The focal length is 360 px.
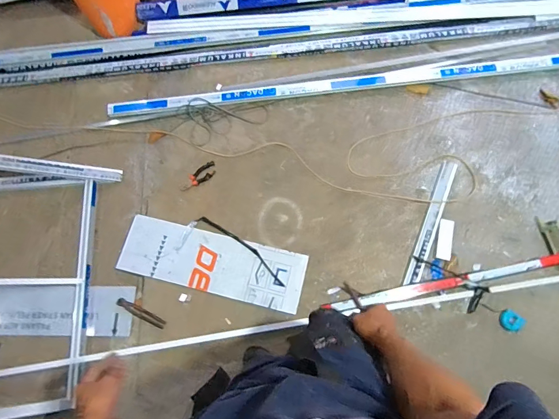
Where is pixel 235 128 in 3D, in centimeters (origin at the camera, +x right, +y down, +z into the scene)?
(-19.7, -36.1, 160.4)

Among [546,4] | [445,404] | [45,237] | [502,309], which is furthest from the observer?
[546,4]

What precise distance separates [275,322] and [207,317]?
263 mm

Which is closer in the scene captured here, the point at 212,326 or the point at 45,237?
the point at 212,326

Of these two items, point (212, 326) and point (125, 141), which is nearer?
point (212, 326)

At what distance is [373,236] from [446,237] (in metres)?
0.279

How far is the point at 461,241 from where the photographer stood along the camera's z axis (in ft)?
4.629

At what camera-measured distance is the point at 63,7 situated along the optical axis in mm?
1877

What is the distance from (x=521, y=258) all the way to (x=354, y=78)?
102.0 cm

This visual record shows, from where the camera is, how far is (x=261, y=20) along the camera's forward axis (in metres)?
1.718

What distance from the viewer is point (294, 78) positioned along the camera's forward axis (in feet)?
5.574

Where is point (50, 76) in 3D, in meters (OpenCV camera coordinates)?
(-1.094, -0.634, 1.715)

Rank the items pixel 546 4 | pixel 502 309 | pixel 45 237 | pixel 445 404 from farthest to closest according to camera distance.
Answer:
pixel 546 4 → pixel 45 237 → pixel 502 309 → pixel 445 404

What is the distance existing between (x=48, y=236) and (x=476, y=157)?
185.1 centimetres

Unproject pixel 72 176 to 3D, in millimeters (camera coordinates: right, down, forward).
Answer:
(-863, -138, 1500)

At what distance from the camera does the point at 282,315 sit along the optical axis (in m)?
1.353

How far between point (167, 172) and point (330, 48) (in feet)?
3.129

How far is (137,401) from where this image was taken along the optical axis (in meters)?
1.298

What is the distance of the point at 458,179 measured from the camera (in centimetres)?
148.9

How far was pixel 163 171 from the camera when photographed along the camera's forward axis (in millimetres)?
1586

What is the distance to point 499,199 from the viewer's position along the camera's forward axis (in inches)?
57.96

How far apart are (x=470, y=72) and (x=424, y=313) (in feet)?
3.619
